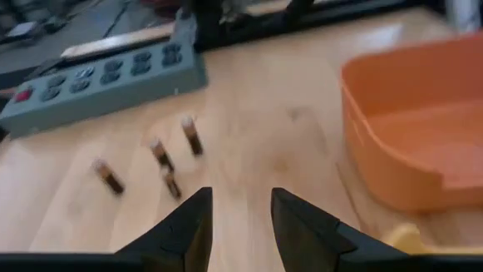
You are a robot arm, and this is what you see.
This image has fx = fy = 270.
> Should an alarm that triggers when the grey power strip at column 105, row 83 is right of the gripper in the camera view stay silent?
yes
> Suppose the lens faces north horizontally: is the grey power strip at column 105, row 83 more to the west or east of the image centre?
west
